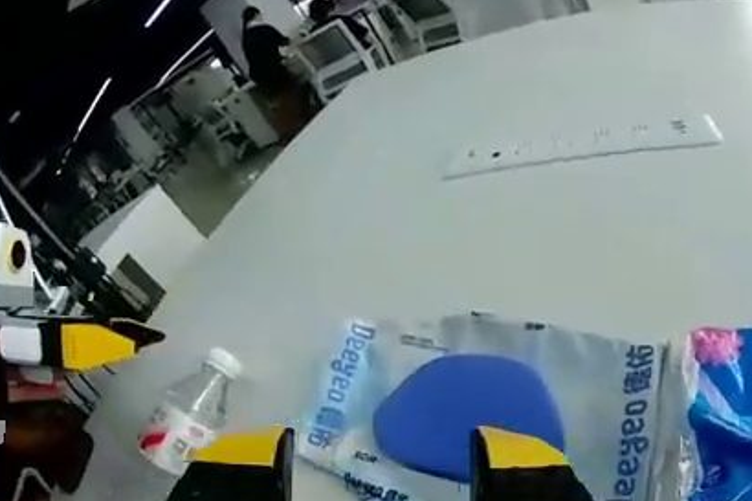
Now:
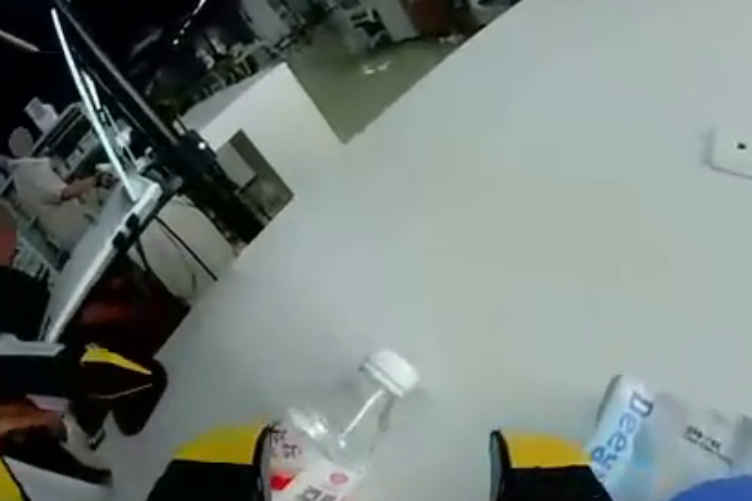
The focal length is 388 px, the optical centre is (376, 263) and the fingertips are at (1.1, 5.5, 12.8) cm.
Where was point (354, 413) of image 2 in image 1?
[203, 390]
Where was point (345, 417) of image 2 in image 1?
[196, 393]
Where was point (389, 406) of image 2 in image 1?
[226, 387]
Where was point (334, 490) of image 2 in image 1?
[195, 443]
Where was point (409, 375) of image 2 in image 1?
[233, 362]
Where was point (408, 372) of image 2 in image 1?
[231, 360]
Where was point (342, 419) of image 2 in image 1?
[194, 394]
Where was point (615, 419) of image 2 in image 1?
[343, 341]
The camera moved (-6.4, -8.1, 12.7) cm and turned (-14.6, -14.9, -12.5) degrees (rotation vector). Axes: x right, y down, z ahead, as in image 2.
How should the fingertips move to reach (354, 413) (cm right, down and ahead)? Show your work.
In image 1: (203, 390)
Lens distortion: noticeable, but triangulation still works here
With the camera's turn undone = (203, 390) rotated by (14.6, 14.9, 12.5) degrees = (307, 256)
Shift in y = 256 - 413 = -157 px
Pixels from centre = 256 - 263 = -7 px
Depth = (focal length * move down - pixels from centre * move ahead) / shift = (388 * (-8.1) - (-7) * 12.7) / (-157) = (-3142.8 - (-88.9)) / (-157) = -3053.9 / (-157) = 19.5 cm
Right of the camera ≈ -1.2 cm
Down from the camera ≈ 8.0 cm
Offset = (right, down, depth) - fingertips = (-1.2, 8.0, 19.5) - (1.1, 5.5, 12.8) = (-2.3, 2.5, 6.7) cm
Between the fingers? no
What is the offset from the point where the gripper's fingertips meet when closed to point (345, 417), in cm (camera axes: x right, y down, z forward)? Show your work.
In image 1: (196, 393)
Lens distortion: noticeable, but triangulation still works here
With the camera's turn undone = (196, 393) rotated by (14.6, 14.9, 12.5) degrees = (301, 257)
Shift in y = 257 - 417 = -160 px
Pixels from centre = 257 - 263 = -6 px
Depth = (focal length * move down - pixels from centre * move ahead) / shift = (388 * (-8.1) - (-6) * 12.7) / (-160) = (-3142.8 - (-76.2)) / (-160) = -3066.6 / (-160) = 19.2 cm
Right of the camera ≈ -1.6 cm
Down from the camera ≈ 8.1 cm
Offset = (right, down, depth) - fingertips = (-1.6, 8.1, 19.2) - (1.1, 5.5, 12.8) = (-2.7, 2.6, 6.4) cm
Between the fingers? no
